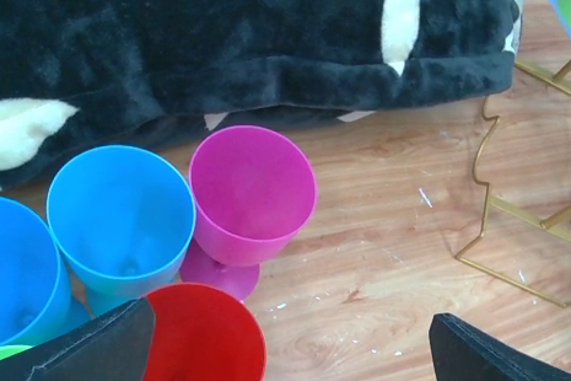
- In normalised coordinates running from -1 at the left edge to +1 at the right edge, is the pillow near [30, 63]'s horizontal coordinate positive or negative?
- Negative.
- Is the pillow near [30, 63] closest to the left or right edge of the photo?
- Left.
